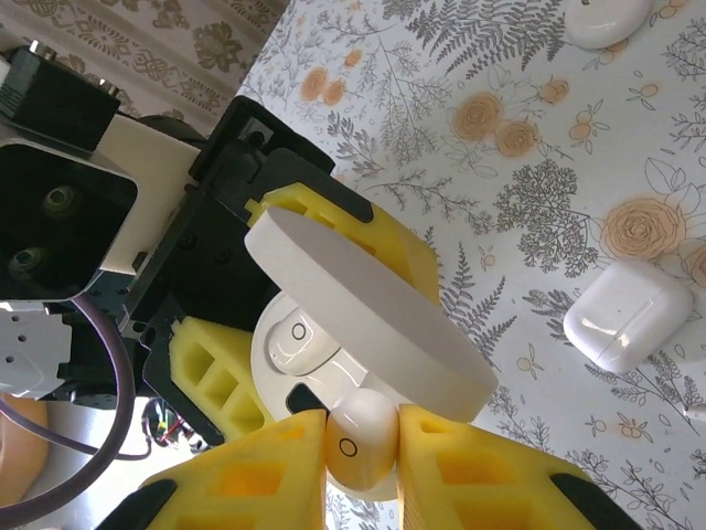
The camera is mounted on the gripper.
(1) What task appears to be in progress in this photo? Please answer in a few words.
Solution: Handling an earbud at its case
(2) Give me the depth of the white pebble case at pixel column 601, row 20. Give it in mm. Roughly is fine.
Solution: ~270 mm.
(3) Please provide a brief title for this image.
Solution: Yellow Robotic Grippers at Work
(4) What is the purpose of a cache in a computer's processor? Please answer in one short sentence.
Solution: It stores frequently used data close to the processor so that it can be accessed quickly.
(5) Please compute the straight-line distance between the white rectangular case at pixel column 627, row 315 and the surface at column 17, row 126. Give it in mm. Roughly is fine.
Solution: ~260 mm.
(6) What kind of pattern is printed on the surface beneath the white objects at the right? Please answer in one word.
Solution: Floral
